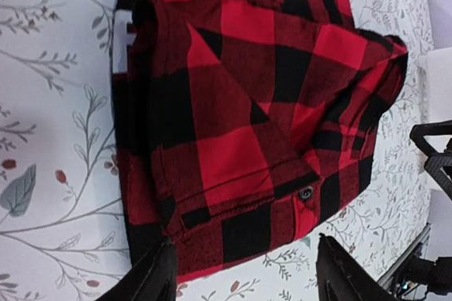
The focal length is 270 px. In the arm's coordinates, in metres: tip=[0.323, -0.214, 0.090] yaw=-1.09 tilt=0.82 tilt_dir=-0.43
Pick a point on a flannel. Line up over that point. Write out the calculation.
Flannel: pixel (253, 96)
Spot straight below the gripper: (177, 208)
Error right in the image ≈ 0.052 m
Error up in the image ≈ 0.062 m
Image right, in the arm's axes = (cos(yaw), sin(yaw)) = (cos(-1.09), sin(-1.09)) = (0.462, -0.887)
Image up, in the arm's axes = (-sin(yaw), cos(yaw)) = (0.887, 0.462)
Move = error right × image right + error up × image up = 0.052 × (0.462, -0.887) + 0.062 × (0.887, 0.462) = (0.079, -0.017) m
Goal = tip + move = (0.323, -0.214) + (0.079, -0.017) = (0.402, -0.231) m
Distance to move = √(0.079² + (-0.017)²) = 0.081 m
Lined up to begin with (within 0.02 m)? 0.081 ≥ 0.02, so no
